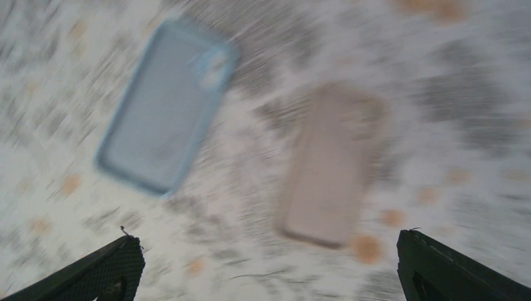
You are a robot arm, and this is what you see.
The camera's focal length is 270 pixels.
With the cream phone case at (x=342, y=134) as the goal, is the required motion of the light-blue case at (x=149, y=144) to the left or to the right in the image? right
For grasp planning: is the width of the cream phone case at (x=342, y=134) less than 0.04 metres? no
